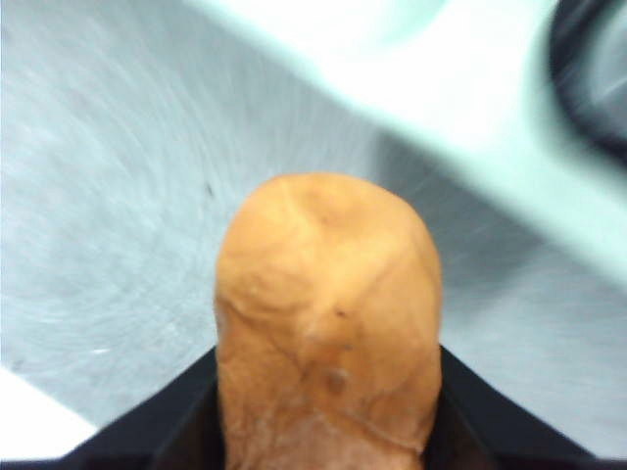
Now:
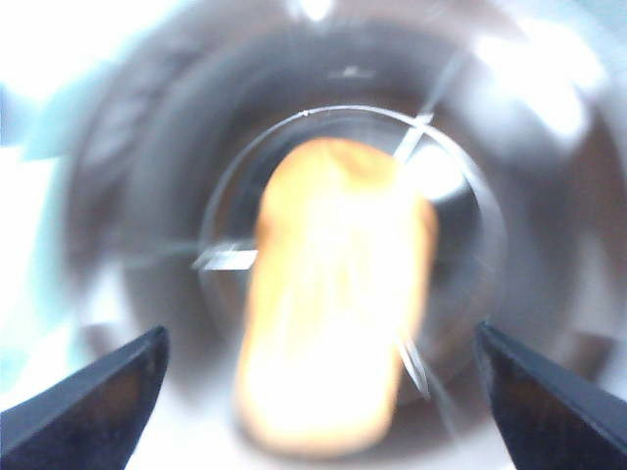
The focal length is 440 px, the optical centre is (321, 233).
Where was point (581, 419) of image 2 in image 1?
on the gripper
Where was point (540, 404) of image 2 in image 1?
on the gripper
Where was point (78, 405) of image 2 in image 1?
on the gripper
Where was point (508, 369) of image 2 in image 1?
on the gripper
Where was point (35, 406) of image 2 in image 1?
on the gripper
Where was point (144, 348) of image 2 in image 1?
on the gripper
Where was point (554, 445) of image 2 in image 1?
on the gripper
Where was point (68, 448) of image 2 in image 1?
on the gripper
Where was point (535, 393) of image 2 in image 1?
on the gripper
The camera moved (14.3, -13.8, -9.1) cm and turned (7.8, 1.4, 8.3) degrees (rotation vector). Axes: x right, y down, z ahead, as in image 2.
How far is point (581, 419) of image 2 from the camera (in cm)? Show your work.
Same point in image 1: it moves with the camera, so can't triangulate
Estimated depth ≈ 7.9 cm
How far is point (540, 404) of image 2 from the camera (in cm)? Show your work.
Same point in image 1: it moves with the camera, so can't triangulate
Estimated depth ≈ 9.1 cm
